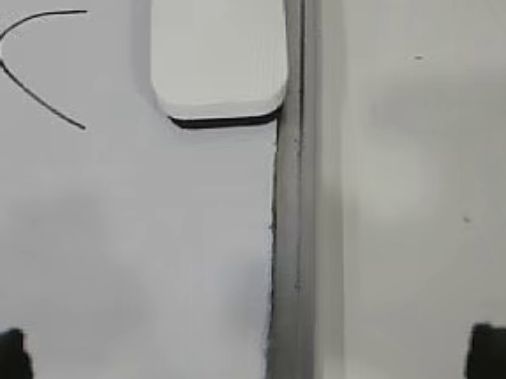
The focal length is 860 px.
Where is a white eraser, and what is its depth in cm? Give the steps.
Position in the image: (219, 32)
Edges: (152, 13), (282, 13)
Size in pixels = 282 − 152 = 130 px
Real size ≈ 6.3 cm
Depth = focal length × real size / size in pixels = 860 × 6.3 / 130 = 41.7 cm
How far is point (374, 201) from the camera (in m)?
0.399
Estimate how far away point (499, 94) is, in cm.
43.1
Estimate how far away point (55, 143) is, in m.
0.412
